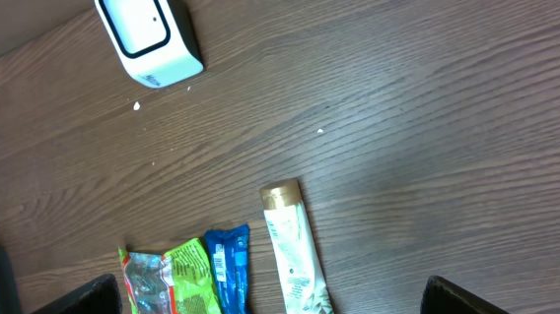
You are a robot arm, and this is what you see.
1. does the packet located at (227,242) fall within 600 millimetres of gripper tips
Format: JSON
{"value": true}
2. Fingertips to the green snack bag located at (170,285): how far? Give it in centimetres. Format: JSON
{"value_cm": 41.2}
